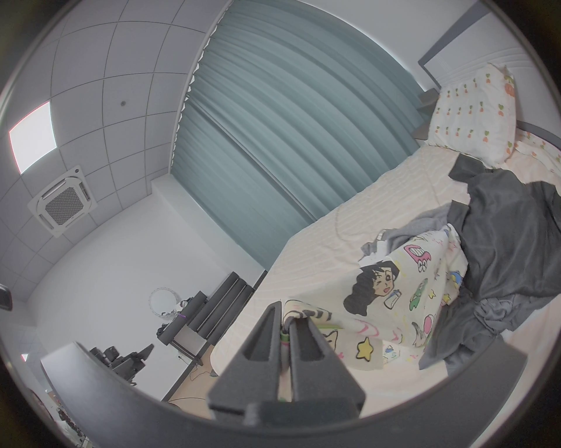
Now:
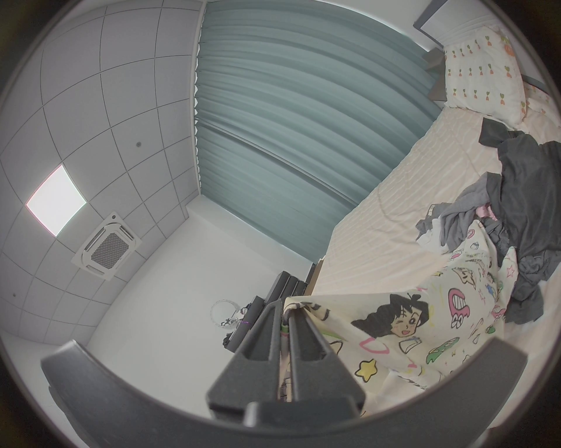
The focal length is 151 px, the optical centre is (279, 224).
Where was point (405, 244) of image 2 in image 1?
[347, 264]
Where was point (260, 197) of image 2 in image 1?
[226, 191]
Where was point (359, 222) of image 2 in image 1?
[312, 236]
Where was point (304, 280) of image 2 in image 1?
[252, 285]
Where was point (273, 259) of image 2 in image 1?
[225, 257]
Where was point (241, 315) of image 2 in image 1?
[180, 307]
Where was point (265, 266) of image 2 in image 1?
[215, 263]
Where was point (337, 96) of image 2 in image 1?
[324, 111]
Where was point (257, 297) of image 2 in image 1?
[200, 293]
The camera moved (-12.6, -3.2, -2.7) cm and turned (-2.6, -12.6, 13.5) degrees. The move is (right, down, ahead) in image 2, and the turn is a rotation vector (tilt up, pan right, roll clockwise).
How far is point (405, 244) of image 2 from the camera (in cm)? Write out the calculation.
Same point in image 1: (347, 264)
Lens distortion: too large to triangulate
Estimated depth ≈ 56.3 cm
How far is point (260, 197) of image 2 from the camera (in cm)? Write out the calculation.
Same point in image 1: (226, 191)
Lens distortion: small
Without the rotation = (226, 191) rotated by (2.6, 12.6, -13.5) degrees = (254, 195)
Shift in x = 254 - 260 = -6 px, too small to triangulate
Estimated depth ≈ 237.1 cm
